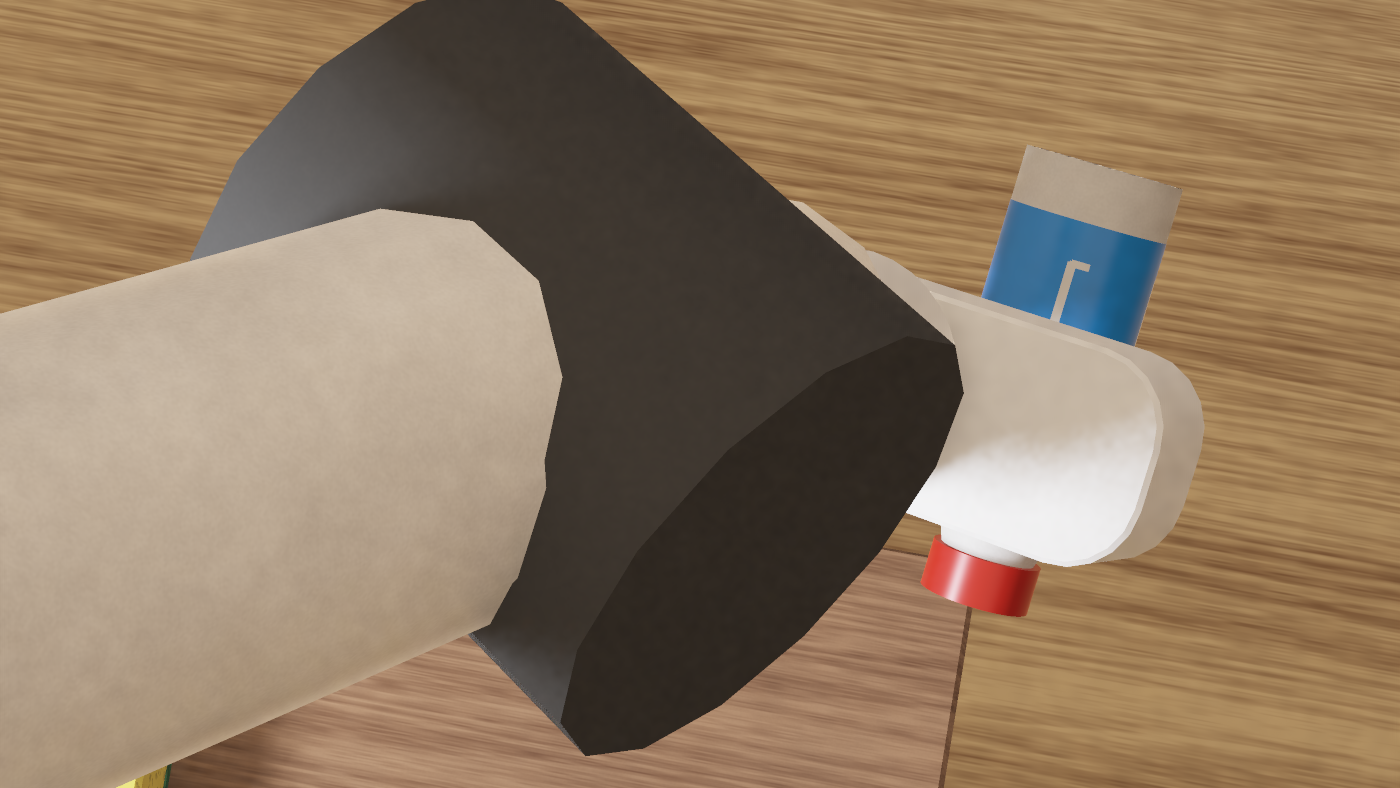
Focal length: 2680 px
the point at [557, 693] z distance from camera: 0.453 m
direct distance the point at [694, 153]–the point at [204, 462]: 0.119 m
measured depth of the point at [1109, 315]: 0.698 m
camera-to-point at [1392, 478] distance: 1.914 m
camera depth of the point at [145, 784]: 0.883 m
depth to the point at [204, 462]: 0.394 m
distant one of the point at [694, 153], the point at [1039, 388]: the point at [1039, 388]
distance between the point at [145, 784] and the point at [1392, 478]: 1.235 m
